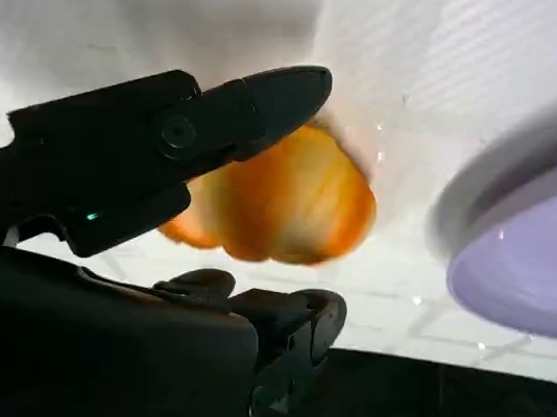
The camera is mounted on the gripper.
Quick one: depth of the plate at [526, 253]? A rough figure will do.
~22 cm

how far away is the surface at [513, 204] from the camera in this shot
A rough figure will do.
~15 cm

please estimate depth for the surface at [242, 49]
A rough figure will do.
~14 cm

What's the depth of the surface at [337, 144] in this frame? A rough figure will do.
~16 cm

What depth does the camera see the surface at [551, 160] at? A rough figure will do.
~16 cm

